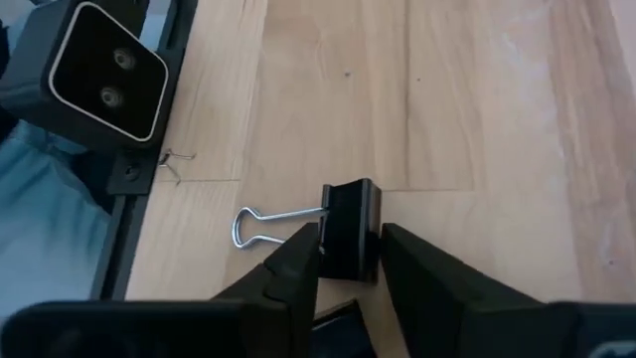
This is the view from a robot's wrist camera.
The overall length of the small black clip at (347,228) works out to 3.0 cm.
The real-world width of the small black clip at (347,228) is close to 1.9 cm.
